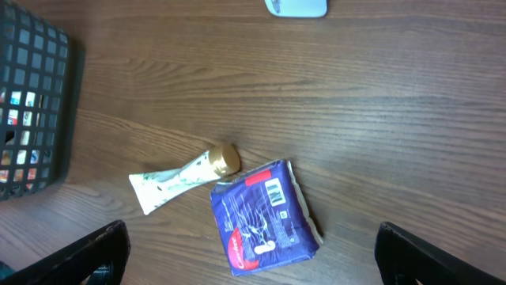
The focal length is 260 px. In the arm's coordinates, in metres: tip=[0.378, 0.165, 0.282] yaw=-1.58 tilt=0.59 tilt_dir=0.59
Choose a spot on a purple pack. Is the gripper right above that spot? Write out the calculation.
Purple pack: pixel (271, 238)
Going straight down, the gripper lands at: (323, 175)
Error right in the image: about -0.059 m
Error up in the image: about -0.078 m
Image right, in the arm's axes = (cos(yaw), sin(yaw)) = (cos(-1.58), sin(-1.58)) = (-0.009, -1.000)
Image up, in the arm's axes = (-sin(yaw), cos(yaw)) = (1.000, -0.009)
Move = error right * image right + error up * image up = -0.059 * (-0.009, -1.000) + (-0.078) * (1.000, -0.009) = (-0.077, 0.060) m
New position = tip + move = (0.378, 0.165) + (-0.077, 0.060) = (0.301, 0.225) m
Length of the move = sqrt((-0.077)^2 + 0.060^2) = 0.098 m
Lined up (within 0.02 m)? 0.098 >= 0.02, so no
